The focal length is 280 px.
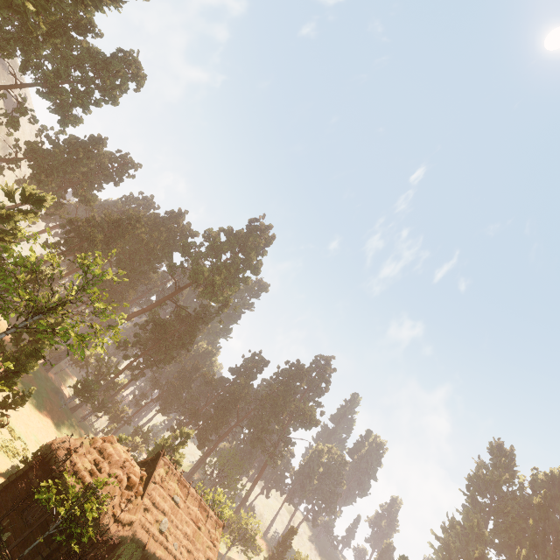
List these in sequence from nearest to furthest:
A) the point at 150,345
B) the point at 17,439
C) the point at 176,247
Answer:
the point at 17,439
the point at 150,345
the point at 176,247

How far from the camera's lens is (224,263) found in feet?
199

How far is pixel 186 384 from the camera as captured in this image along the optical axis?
6744 cm

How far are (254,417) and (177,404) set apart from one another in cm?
1920

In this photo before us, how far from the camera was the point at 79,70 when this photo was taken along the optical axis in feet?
118

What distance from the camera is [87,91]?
3694cm

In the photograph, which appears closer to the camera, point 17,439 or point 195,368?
point 17,439

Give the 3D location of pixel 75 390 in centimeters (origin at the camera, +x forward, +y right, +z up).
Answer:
(4238, -3092, -1675)

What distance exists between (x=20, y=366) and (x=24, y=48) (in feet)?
111

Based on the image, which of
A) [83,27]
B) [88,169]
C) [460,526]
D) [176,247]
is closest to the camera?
[83,27]

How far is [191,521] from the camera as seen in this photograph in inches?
1075

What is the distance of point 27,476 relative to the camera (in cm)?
1859

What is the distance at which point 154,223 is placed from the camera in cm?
6069

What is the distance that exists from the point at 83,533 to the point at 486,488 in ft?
327

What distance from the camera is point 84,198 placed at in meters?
50.9

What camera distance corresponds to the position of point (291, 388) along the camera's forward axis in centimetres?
7412

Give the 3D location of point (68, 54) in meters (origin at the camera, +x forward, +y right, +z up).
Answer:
(34.50, -26.04, 27.76)

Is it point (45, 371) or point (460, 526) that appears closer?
point (45, 371)

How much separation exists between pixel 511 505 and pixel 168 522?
87.1 metres

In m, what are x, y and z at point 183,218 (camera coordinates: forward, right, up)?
(67.44, -23.29, 14.86)

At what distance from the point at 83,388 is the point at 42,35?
45.4 metres

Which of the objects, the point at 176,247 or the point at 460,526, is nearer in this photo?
the point at 176,247

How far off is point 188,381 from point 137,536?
47.0 m
